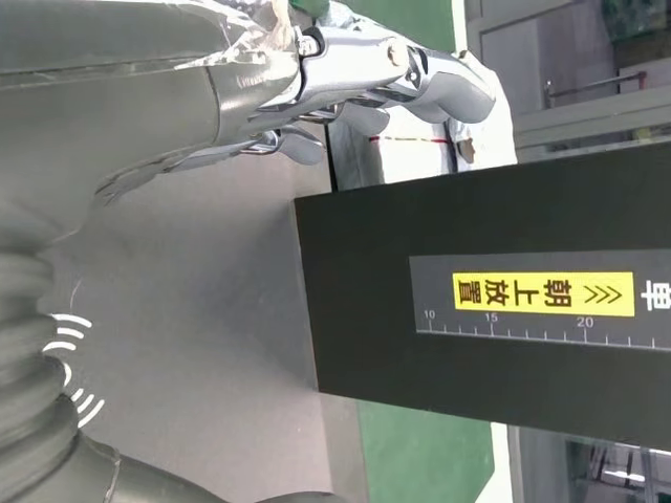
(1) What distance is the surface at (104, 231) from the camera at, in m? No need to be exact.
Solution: It's about 0.20m away.
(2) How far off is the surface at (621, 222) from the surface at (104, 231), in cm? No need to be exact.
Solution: ~22cm
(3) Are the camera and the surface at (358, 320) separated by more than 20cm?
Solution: yes
